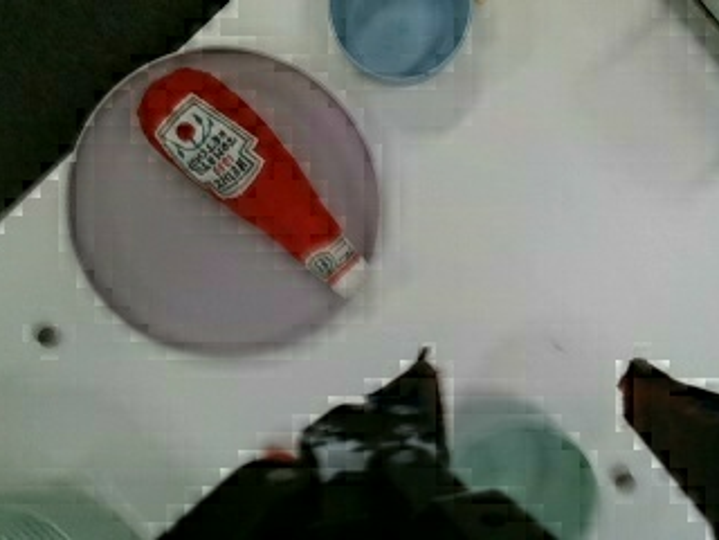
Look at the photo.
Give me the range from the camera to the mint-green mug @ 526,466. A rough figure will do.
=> The camera is 58 cm from the mint-green mug @ 526,466.
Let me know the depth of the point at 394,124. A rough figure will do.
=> It's roughly 59 cm from the lens.
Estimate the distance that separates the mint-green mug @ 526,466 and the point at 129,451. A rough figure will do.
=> ~34 cm
